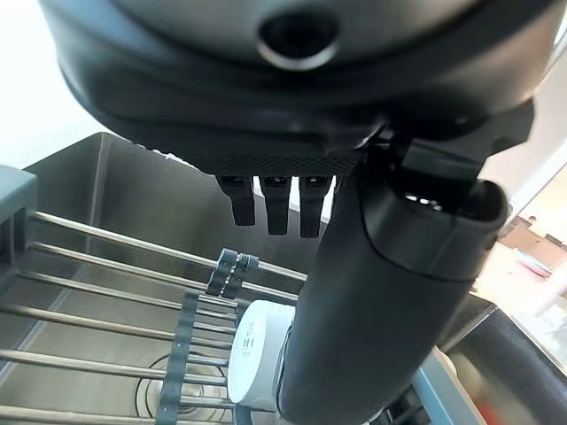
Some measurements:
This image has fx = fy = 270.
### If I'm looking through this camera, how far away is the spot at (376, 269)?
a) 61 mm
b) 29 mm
a)

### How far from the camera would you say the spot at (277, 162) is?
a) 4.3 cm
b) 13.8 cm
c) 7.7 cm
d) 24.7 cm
c)

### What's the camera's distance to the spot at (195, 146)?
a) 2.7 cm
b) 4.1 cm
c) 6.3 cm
c)

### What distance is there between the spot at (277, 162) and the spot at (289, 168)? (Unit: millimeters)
4 mm

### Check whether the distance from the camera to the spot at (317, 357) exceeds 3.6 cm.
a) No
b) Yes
b)

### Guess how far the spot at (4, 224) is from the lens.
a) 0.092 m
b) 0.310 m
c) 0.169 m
c)

